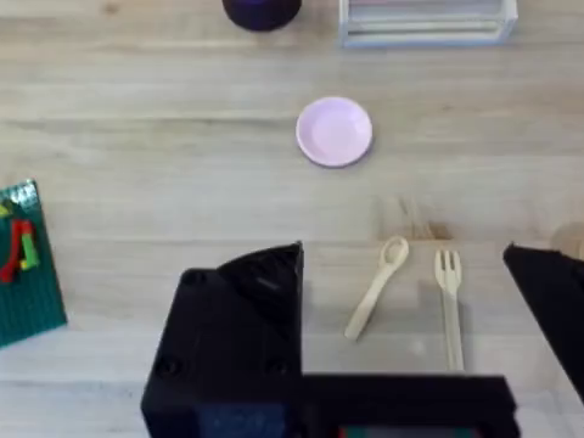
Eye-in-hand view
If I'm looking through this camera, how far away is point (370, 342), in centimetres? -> Somewhere near 41.5 cm.
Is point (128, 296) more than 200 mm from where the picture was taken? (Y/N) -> Y
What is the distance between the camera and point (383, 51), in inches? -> Estimated at 19.6 in.
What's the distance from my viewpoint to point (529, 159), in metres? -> About 0.451 m.
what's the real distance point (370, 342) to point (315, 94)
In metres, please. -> It's about 0.268 m.
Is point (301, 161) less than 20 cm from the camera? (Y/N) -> N
